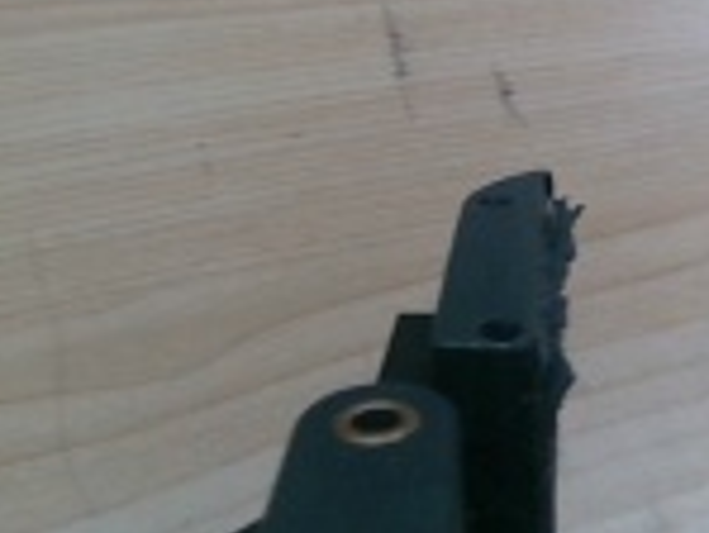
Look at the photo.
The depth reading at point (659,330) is 18 centimetres.
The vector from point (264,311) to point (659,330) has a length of 7 centimetres.
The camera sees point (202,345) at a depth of 19 centimetres.
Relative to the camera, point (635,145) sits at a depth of 21 centimetres.
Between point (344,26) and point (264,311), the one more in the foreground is point (264,311).
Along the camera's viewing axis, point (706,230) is 19 centimetres out.
